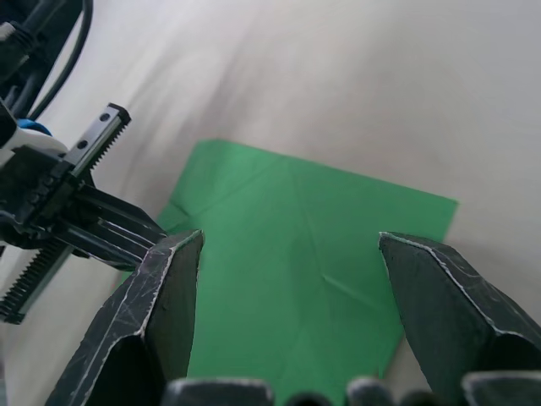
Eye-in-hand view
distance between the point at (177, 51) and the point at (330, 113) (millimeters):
214
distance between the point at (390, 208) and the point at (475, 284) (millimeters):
53
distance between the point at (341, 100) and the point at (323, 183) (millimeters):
44
